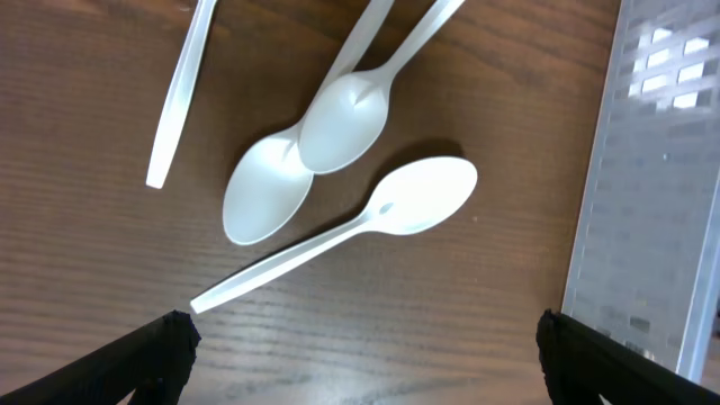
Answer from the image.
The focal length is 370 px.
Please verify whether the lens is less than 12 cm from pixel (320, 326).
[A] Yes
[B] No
B
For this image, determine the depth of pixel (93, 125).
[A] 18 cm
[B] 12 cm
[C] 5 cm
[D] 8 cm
A
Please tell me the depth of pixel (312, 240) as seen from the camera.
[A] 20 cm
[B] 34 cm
A
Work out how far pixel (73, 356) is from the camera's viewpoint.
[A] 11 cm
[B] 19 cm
B
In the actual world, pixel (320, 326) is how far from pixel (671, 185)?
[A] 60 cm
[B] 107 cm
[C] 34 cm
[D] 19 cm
D
